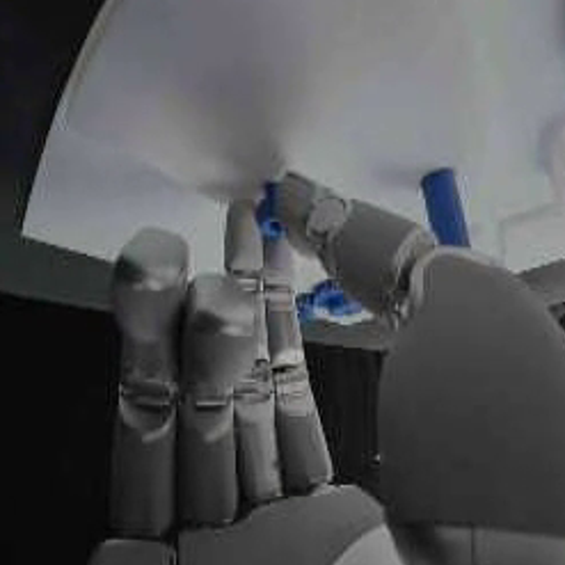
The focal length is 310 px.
In camera coordinates, the spot at pixel (220,40) has a depth of 7.0 cm.
The image puts the spot at pixel (117,245) at a depth of 17.6 cm.
Comparing the spot at pixel (255,40) with the spot at pixel (106,213), the nearer to the camera is the spot at pixel (255,40).
A straight line from the spot at pixel (438,154) to the spot at pixel (106,213) would be 15.9 cm long.
The spot at pixel (438,154) is at a depth of 12.1 cm.
distance from the spot at pixel (255,40) to the spot at pixel (220,40) is roughly 0.9 cm
Measured in 3D, the distance from the spot at pixel (158,200) to the spot at pixel (117,245) is 5.9 cm.
From the viewpoint of this photo, the spot at pixel (83,197) is 12.6 cm away.
